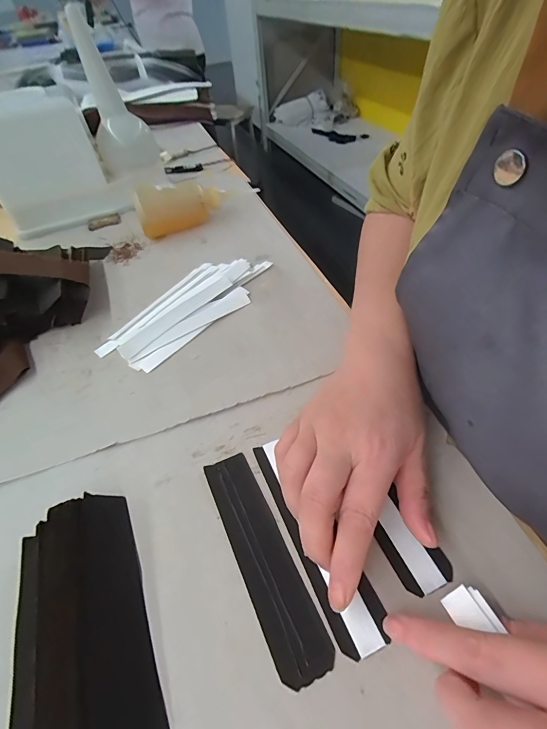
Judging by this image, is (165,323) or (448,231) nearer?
(448,231)

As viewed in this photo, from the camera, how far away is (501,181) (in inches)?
7.12

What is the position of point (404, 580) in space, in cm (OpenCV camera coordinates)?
(7.7, 12.7, 22.1)

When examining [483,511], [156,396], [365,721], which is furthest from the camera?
[156,396]

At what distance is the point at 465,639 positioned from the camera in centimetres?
17.5

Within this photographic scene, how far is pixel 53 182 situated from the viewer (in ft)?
2.433

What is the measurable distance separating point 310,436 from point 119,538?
142mm

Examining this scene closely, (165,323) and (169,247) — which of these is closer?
(165,323)

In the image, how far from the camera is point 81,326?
0.414 m

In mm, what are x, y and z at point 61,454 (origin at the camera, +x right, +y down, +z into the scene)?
(-170, 72, 302)

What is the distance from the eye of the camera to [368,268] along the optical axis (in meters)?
0.343

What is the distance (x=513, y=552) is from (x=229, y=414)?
21.4cm

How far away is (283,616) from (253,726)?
0.047 metres

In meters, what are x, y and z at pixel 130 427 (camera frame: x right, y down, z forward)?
(-0.119, 0.052, 0.313)

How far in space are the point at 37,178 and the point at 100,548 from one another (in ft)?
2.491

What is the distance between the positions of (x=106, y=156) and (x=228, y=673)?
0.750 metres

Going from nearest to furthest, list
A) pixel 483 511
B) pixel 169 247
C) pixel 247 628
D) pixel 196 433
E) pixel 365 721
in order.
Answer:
pixel 365 721
pixel 247 628
pixel 483 511
pixel 196 433
pixel 169 247

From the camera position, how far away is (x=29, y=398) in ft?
1.128

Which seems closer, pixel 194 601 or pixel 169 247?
pixel 194 601

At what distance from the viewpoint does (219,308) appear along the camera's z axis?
404 millimetres

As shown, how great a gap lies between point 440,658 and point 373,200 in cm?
34.7

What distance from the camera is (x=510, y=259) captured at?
18.1 cm

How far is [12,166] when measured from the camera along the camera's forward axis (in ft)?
2.126
